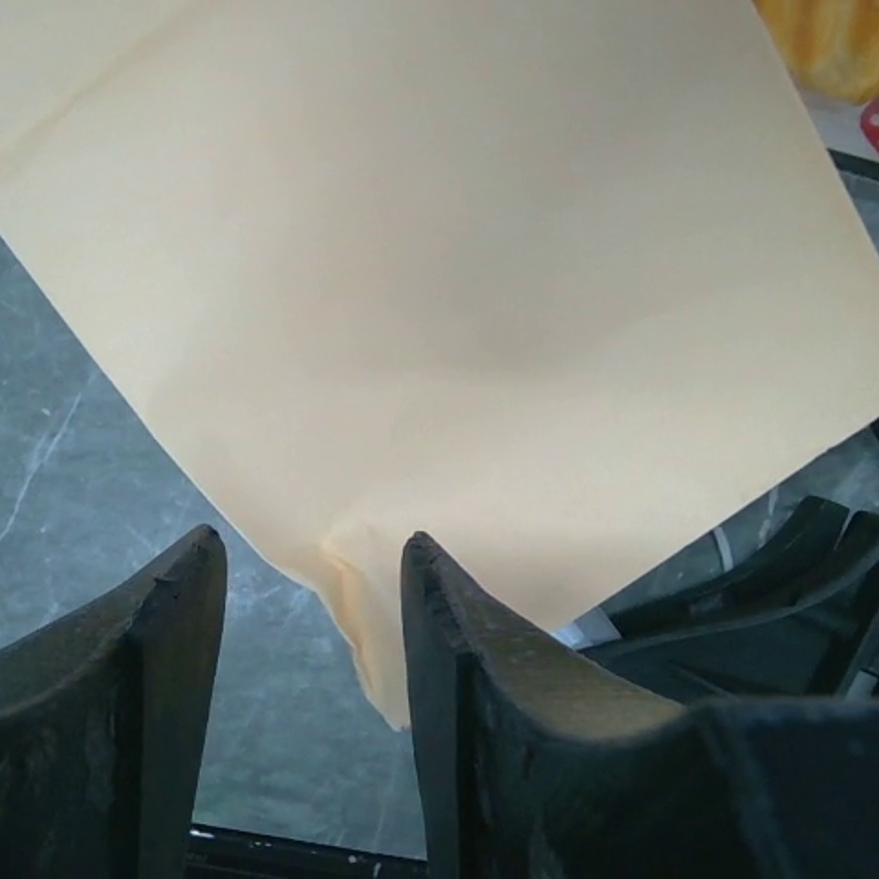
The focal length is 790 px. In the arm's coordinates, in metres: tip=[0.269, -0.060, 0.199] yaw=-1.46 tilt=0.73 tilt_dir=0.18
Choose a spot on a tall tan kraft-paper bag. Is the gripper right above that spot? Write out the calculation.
Tall tan kraft-paper bag: at (440, 246)
Where the gripper would land: (343, 452)
Gap right in the picture ~ 0.028 m
Gap up in the picture ~ 0.063 m
Picture right, in the arm's axes = (cos(yaw), sin(yaw)) = (cos(-1.46), sin(-1.46)) = (0.111, -0.994)
Picture up, in the arm's axes = (-sin(yaw), cos(yaw)) = (0.994, 0.111)
Move = gap right * picture right + gap up * picture up = 0.028 * (0.111, -0.994) + 0.063 * (0.994, 0.111) = (0.066, -0.021) m
New position = tip + move = (0.269, -0.060) + (0.066, -0.021) = (0.335, -0.081) m
Distance to move = sqrt(0.066**2 + (-0.021)**2) = 0.069 m
Lined up (within 0.02 m)? 0.069 >= 0.02, so no
